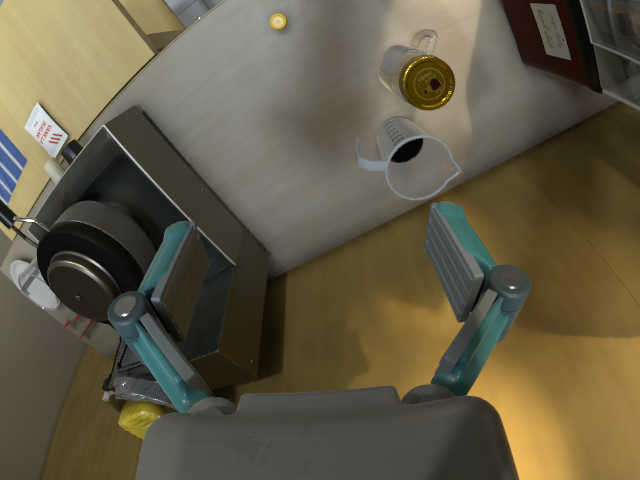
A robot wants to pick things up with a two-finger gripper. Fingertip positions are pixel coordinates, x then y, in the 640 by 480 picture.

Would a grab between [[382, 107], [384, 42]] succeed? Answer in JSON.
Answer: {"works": false, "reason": "slips"}

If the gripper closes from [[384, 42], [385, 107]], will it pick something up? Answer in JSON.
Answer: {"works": false, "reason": "slips"}

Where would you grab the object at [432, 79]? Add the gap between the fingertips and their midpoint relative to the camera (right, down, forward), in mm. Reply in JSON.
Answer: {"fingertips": [[405, 107], [437, 50]], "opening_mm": 90, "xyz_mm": [132, -210, 380]}

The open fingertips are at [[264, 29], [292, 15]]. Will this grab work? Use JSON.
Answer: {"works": true}

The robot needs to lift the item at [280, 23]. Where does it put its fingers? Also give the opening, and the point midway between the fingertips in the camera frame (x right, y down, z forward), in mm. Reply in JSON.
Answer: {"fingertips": [[277, 37], [280, 6]], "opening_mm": 50, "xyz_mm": [-61, -325, 411]}

